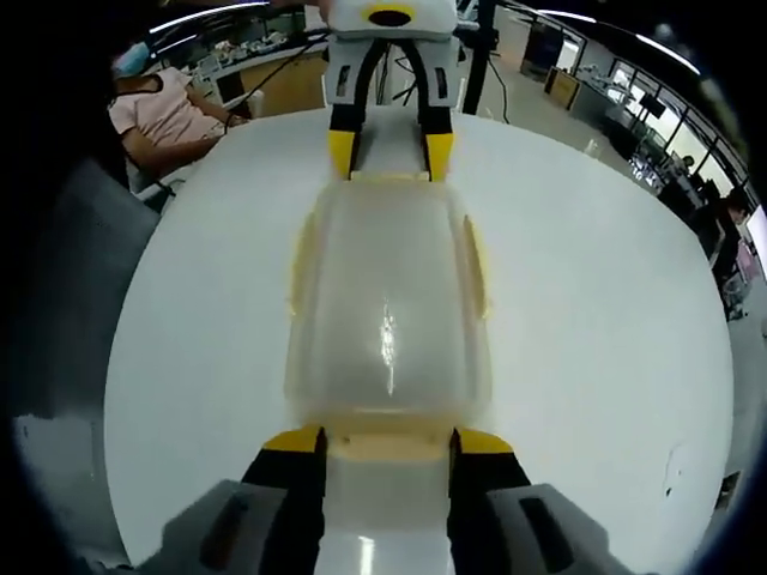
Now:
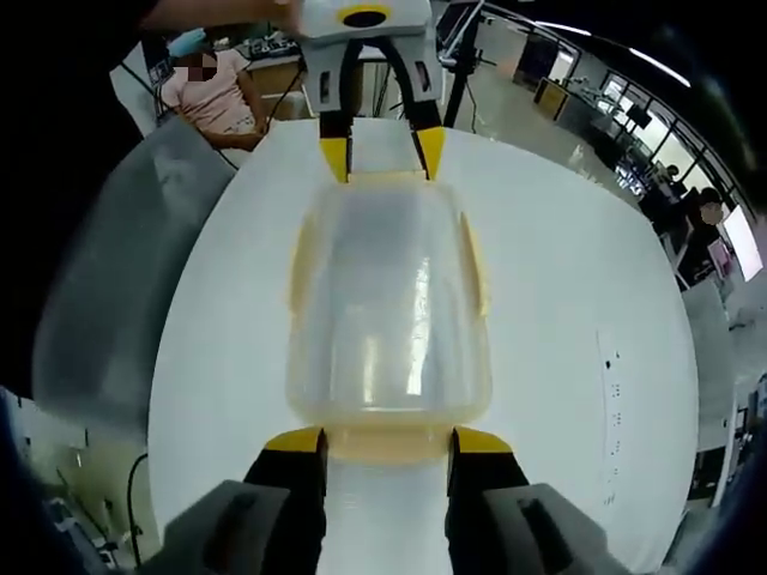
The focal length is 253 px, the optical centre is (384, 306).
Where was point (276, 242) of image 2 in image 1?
[182, 385]
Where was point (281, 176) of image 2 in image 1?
[200, 230]
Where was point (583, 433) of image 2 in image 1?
out of view
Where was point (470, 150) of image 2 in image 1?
[517, 154]
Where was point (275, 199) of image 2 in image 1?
[184, 283]
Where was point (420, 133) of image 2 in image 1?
moved
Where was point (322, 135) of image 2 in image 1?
moved
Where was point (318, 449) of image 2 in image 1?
on the gripper
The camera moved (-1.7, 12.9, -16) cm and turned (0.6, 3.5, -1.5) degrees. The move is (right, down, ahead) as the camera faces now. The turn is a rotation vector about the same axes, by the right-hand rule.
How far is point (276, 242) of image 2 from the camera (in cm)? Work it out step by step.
Match in image 1: (182, 385)
Lens distortion: too large to triangulate
Depth ≈ 27.6 cm
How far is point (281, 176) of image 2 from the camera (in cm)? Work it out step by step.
Match in image 1: (200, 230)
Lens distortion: too large to triangulate
Depth ≈ 32.8 cm
